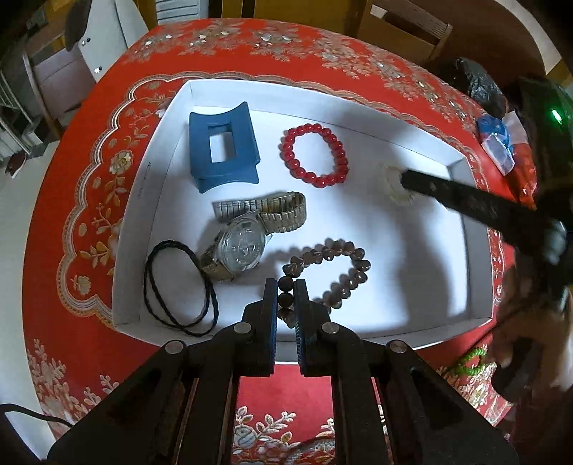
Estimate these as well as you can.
### Is point (393, 170) more in the foreground than point (371, 333)? Reply YES or NO.
NO

### Give me the range from the camera to point (131, 120).
Maybe 168mm.

### So is point (340, 152) further from the camera than 300mm, would you say? Reply YES or NO.
NO

### From the camera's point of view, which is nearer: point (270, 404) or point (281, 126)?
Point (270, 404) is nearer the lens.

